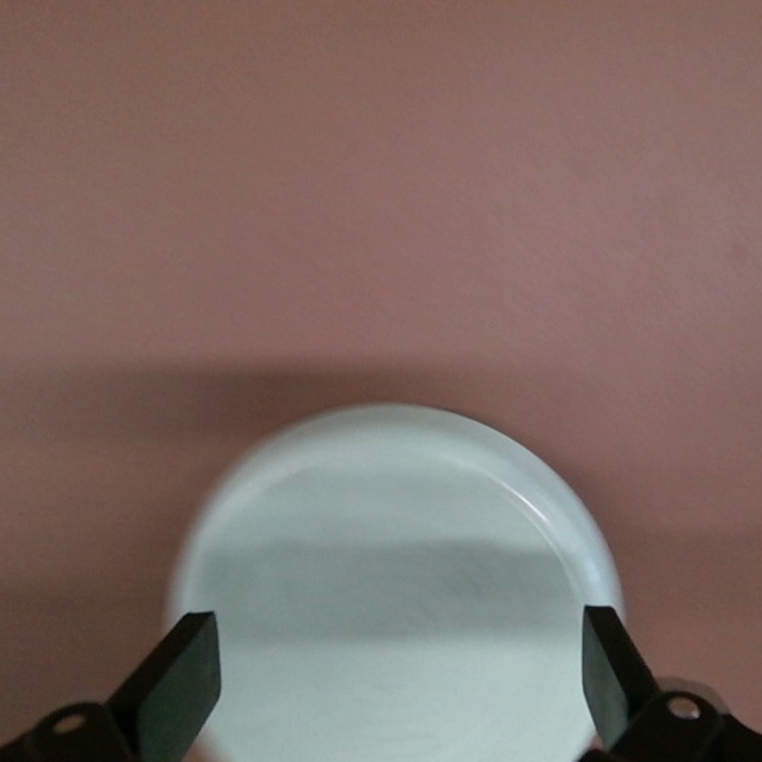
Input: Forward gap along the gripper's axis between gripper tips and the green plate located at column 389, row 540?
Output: Around 0.075m
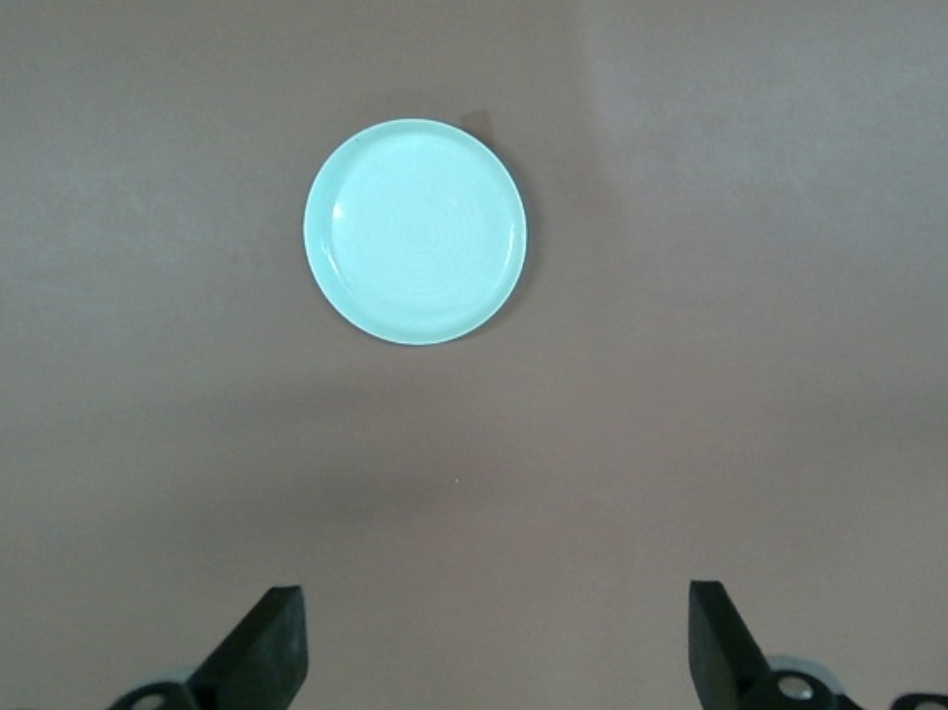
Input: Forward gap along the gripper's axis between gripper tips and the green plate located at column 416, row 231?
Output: Around 0.400m
